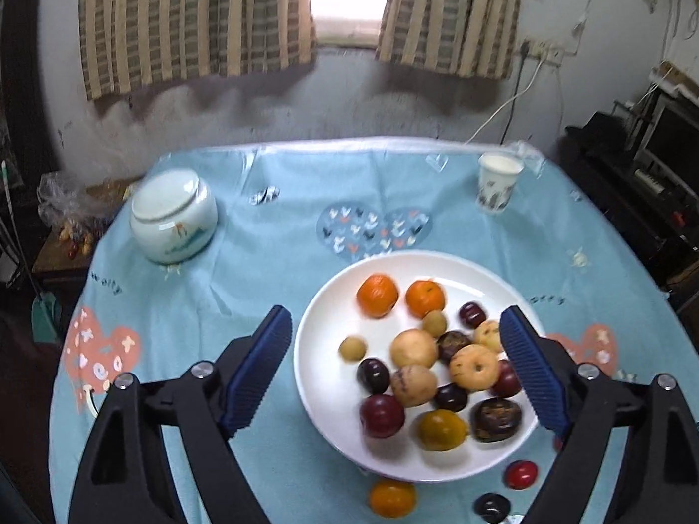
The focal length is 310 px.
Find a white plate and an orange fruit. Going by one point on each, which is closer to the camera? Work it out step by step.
White plate: pixel (332, 396), depth ≈ 24.5 cm
Orange fruit: pixel (376, 297), depth ≈ 30.0 cm
Comparison: 24.5 < 30.0
Closer: white plate
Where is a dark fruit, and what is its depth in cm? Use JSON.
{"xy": [382, 413], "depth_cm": 21.1}
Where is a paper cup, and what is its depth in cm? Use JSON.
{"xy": [500, 169], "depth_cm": 44.5}
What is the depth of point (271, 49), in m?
0.714
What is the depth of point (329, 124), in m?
1.039
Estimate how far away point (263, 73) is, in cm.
85.0
